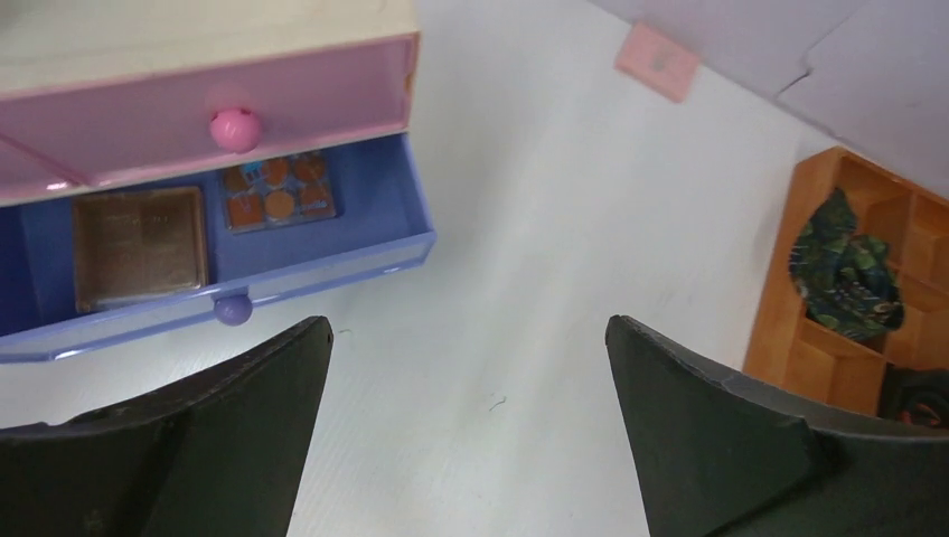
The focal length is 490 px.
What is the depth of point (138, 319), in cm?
24.4
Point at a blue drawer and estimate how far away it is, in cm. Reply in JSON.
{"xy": [377, 168], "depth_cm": 32.3}
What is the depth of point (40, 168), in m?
0.197
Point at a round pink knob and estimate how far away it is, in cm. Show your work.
Location: (235, 123)
Endpoints: (236, 109), (236, 152)
Apparent size = 152 − 109 = 43 px
Physical size ≈ 1.7 cm
Distance from the camera = focal length × physical size ÷ apparent size = 490 × 1.7 ÷ 43 = 19.4 cm
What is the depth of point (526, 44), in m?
0.449
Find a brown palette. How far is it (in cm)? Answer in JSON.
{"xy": [828, 368], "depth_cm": 43.7}
